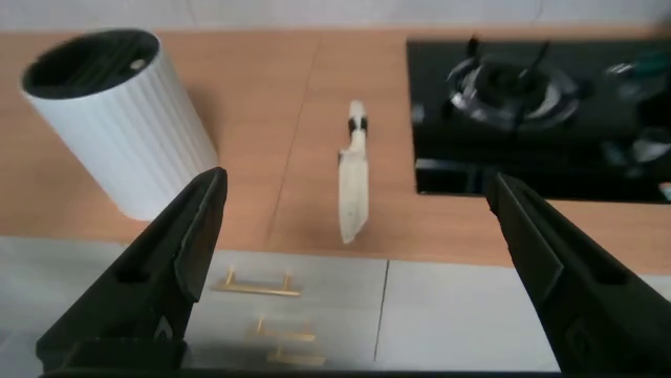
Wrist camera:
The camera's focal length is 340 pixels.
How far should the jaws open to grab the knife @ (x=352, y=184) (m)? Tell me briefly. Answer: The real width of the knife @ (x=352, y=184) is roughly 0.042 m.
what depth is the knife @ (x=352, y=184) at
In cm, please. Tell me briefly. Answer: The distance from the camera to the knife @ (x=352, y=184) is 48.1 cm.
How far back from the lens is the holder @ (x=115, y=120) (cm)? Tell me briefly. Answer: The distance from the camera to the holder @ (x=115, y=120) is 34.4 cm.
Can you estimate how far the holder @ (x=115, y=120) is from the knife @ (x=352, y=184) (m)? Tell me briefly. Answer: A straight line from the knife @ (x=352, y=184) to the holder @ (x=115, y=120) would be 0.289 m long.
